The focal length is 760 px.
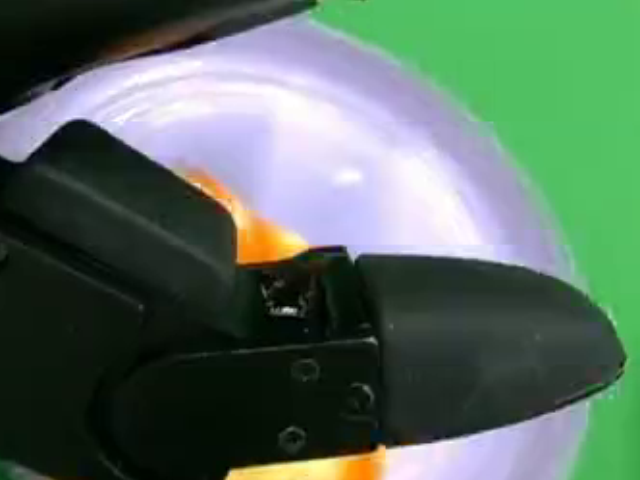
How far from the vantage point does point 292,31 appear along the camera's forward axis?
285mm

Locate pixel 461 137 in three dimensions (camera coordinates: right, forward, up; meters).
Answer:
(0.055, 0.293, 0.040)

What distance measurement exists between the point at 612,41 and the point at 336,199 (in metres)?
0.245

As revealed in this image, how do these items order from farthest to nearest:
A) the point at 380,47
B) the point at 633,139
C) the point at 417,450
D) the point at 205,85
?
the point at 633,139 > the point at 380,47 > the point at 205,85 > the point at 417,450

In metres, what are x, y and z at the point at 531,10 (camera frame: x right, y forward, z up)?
(0.117, 0.405, 0.127)

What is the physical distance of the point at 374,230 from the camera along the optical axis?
275 mm

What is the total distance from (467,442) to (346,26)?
0.610 ft

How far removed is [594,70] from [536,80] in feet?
0.169

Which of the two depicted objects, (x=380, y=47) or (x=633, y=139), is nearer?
(x=380, y=47)

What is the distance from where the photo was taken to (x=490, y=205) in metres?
0.288

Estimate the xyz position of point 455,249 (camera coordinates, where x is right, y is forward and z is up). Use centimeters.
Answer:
(5.1, 28.3, -0.3)

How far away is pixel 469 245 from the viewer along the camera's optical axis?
28.5 cm

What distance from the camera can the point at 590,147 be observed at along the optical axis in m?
0.361

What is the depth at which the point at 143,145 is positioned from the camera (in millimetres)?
253

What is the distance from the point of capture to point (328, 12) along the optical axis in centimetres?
33.3

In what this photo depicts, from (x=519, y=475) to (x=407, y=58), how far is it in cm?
19.0

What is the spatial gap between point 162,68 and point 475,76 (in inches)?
6.21

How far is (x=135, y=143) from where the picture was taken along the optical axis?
25.2cm

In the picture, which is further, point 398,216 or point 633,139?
point 633,139

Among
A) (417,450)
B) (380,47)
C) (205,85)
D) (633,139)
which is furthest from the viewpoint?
(633,139)

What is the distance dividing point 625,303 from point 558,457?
0.360 ft

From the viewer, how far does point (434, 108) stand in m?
0.295
